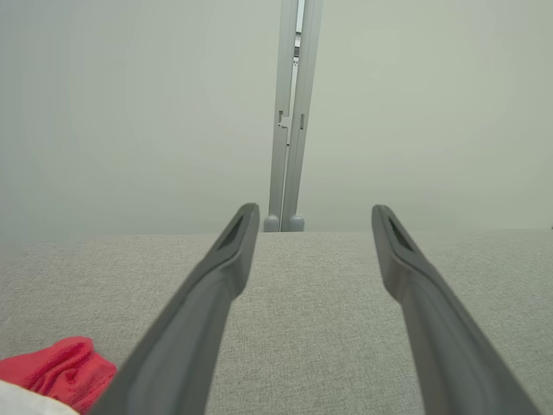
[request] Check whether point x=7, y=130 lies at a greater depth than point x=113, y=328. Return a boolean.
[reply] True
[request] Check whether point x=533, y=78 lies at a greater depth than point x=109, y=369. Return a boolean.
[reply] True
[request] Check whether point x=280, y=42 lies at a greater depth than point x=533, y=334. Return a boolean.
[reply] True
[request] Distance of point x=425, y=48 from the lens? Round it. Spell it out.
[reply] Twenty-three inches
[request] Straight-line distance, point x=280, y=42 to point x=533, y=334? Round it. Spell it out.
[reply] Twenty-four inches
